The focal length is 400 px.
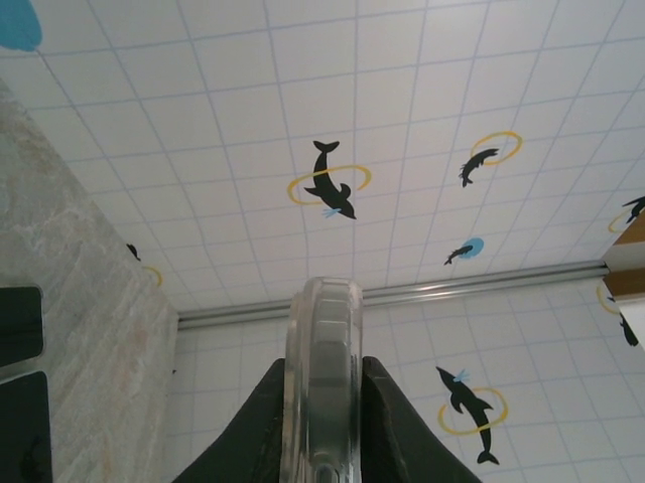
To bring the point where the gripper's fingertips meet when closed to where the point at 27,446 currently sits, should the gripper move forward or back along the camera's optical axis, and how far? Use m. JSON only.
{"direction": "forward", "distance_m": 0.263}

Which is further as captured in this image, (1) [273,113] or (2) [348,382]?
(1) [273,113]

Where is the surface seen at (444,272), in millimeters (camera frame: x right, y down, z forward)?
(266, 62, 851)

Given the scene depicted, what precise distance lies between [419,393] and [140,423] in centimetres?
49.8

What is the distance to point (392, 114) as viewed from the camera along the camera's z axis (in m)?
0.516

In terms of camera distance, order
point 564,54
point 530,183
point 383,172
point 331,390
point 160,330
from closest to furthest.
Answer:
1. point 331,390
2. point 564,54
3. point 383,172
4. point 530,183
5. point 160,330

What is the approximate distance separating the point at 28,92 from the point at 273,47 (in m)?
0.275

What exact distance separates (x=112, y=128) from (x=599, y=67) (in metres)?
0.613

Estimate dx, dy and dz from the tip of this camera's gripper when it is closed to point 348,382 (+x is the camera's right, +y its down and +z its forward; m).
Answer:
(0.004, -0.005, -0.017)

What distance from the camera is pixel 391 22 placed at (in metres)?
0.420

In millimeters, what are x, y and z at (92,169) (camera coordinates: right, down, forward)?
(-309, -100, 528)

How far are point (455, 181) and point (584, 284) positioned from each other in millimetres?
495

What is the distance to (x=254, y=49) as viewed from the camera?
16.79 inches

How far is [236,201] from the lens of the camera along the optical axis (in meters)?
0.611

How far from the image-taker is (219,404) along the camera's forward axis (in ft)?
2.537

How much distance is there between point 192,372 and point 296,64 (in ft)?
2.103

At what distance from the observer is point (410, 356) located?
2.660 ft

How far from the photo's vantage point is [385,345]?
82.8 centimetres

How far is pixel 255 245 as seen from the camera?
2.307 feet

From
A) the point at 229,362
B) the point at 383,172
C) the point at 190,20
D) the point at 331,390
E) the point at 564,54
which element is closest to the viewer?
the point at 331,390

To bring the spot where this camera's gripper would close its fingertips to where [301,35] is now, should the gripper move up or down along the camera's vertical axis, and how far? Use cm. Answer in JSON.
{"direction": "up", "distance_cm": 25.5}

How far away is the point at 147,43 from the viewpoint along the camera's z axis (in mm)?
407

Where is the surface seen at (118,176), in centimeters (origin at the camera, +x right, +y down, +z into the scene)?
(-28.1, -9.3, 54.3)

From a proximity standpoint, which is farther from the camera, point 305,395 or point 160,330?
point 160,330

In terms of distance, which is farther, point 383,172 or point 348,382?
point 383,172

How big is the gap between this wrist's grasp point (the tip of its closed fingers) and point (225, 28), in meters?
0.413

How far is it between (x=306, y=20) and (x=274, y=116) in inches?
4.80
